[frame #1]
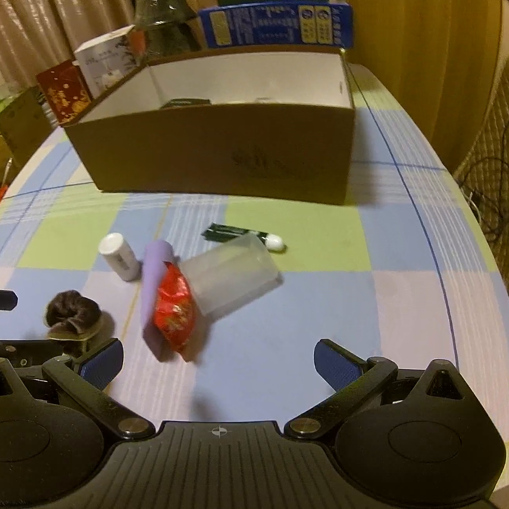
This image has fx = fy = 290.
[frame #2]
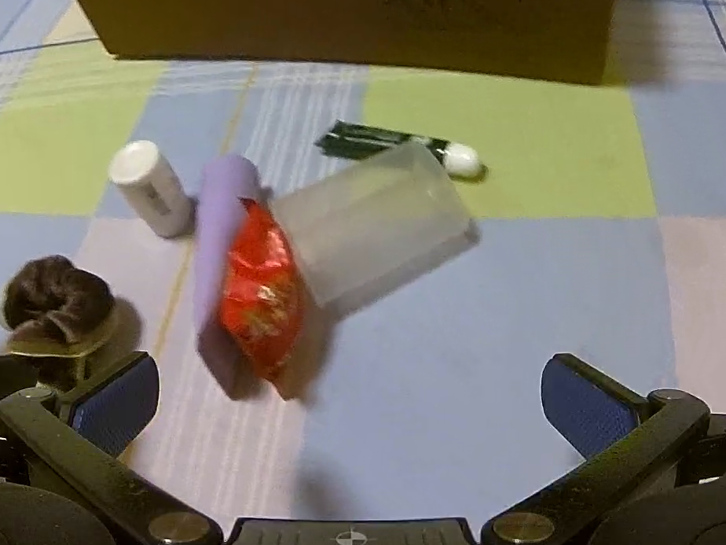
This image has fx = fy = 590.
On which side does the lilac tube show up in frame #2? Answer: left
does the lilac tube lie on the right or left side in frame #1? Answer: left
